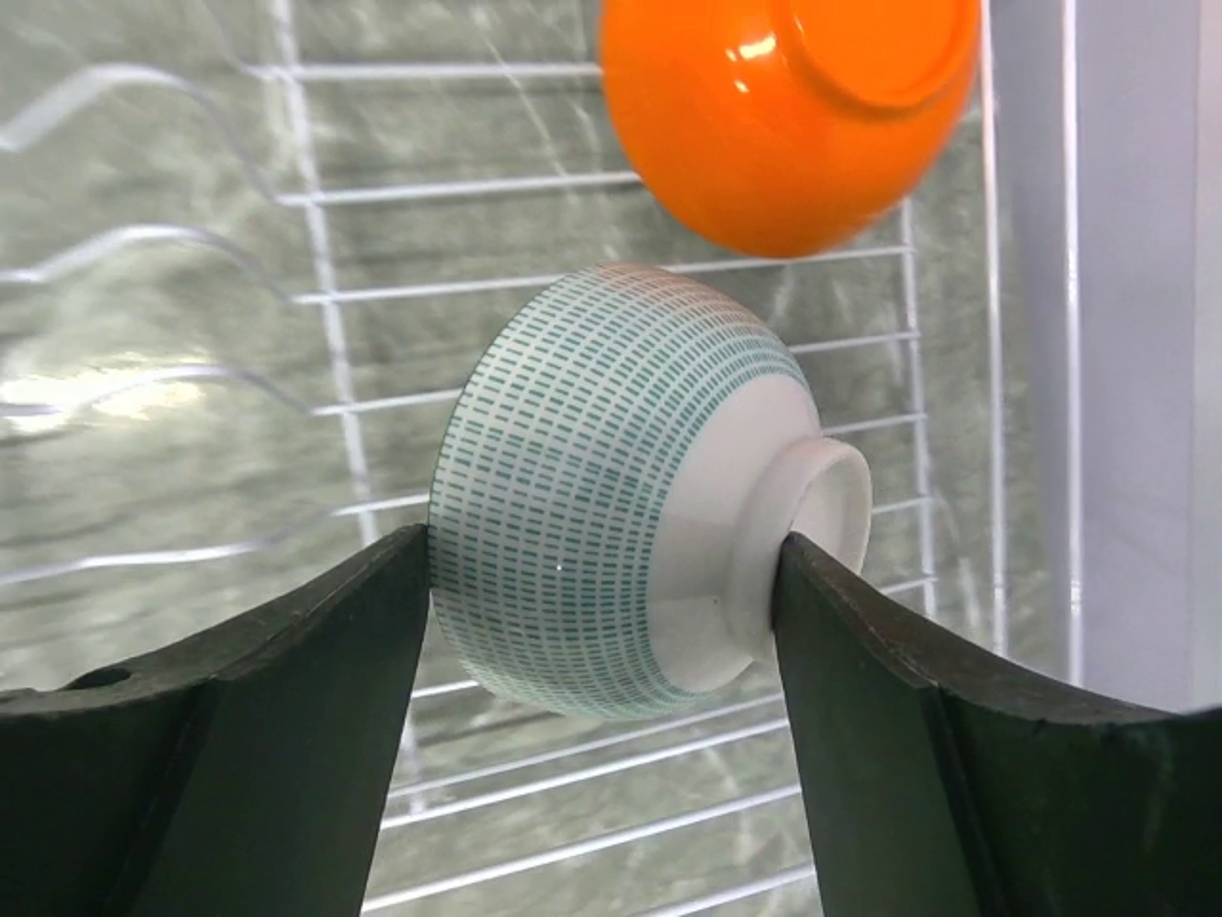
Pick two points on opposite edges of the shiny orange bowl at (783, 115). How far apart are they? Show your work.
Actual size: about 9.7 cm
Opposite edges: (615, 128), (953, 128)
Size in pixels = 953 - 615 = 338 px
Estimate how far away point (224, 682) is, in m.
0.08
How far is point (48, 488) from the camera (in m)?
0.22
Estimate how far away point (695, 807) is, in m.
0.29
